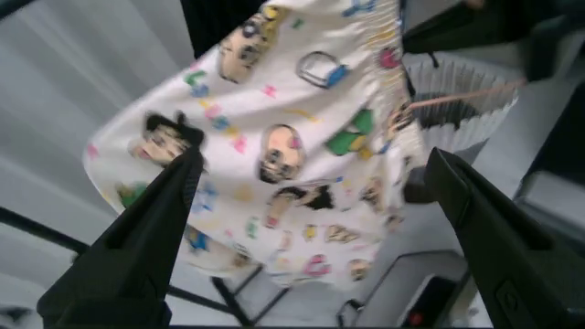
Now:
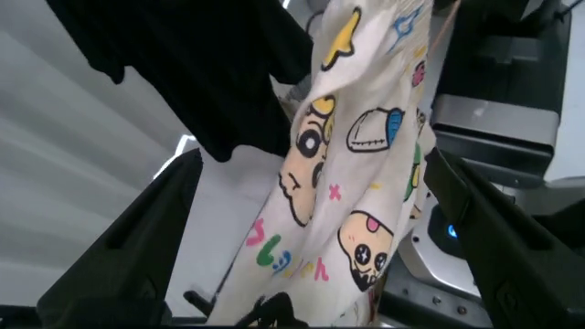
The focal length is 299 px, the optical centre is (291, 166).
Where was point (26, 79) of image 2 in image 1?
[139, 49]
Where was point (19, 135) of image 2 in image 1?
[119, 95]
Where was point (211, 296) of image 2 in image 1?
[235, 286]
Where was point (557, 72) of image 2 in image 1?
out of view
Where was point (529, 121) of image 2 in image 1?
out of view
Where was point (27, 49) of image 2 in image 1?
[148, 24]
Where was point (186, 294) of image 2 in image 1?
[212, 276]
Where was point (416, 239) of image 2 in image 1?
[473, 312]
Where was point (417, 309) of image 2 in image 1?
out of view
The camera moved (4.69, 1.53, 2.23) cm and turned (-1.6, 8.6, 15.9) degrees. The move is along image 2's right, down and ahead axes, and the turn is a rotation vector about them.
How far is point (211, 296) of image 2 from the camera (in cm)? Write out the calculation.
Match in image 1: (235, 286)
Lens distortion: small
Corrected for the turn = (235, 286) rotated by (1.6, -8.6, -15.9) degrees = (224, 297)
Parallax in x = 224 − 211 = 13 px
Pixels from centre = 224 − 291 = -67 px
Depth = (focal length × move right − pixels from centre × move ahead) ÷ parallax = (299 × 4.69 − (-67) × 2.23) ÷ 13 = (1402.31 − (-149.41)) ÷ 13 = 1551.72 ÷ 13 = 119.4 cm
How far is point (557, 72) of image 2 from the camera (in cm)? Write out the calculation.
Match in image 1: out of view, so can't triangulate
Depth by eye ≈ 40.6 cm
